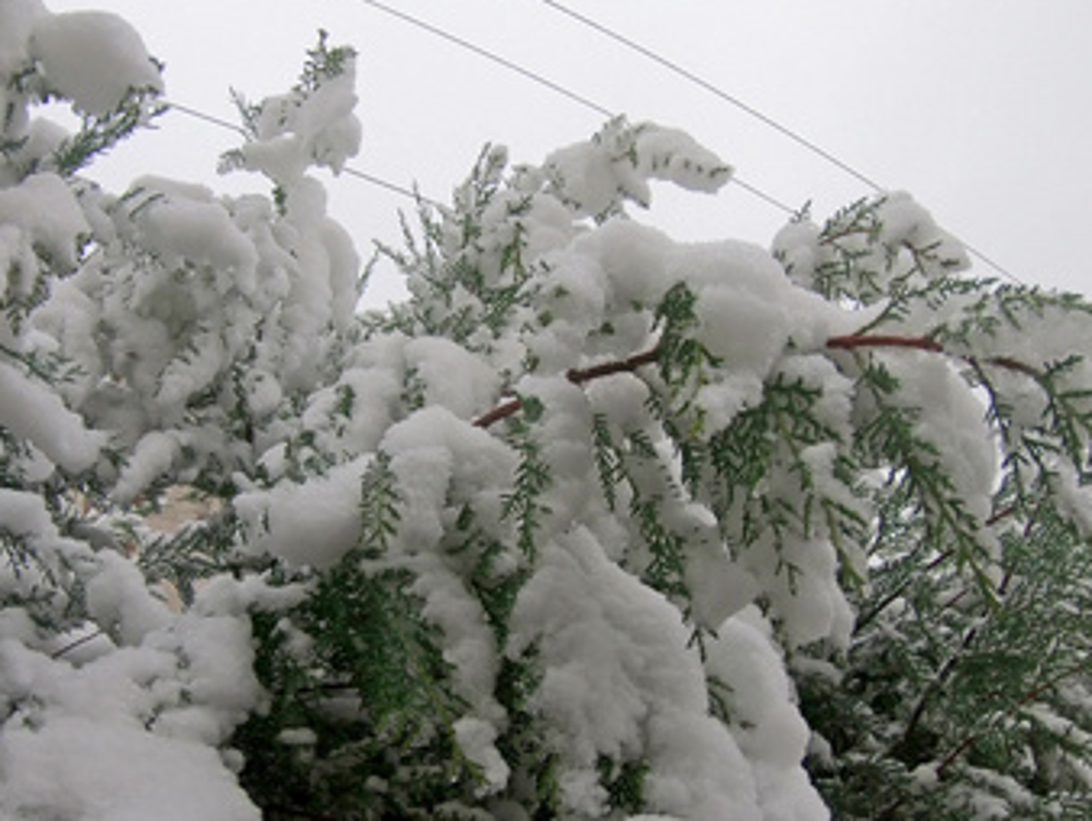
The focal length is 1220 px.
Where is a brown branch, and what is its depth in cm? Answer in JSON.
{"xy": [576, 379], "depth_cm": 136.1}
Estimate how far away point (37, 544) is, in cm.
162.0
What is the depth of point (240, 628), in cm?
143.9
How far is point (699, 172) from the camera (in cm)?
202.9
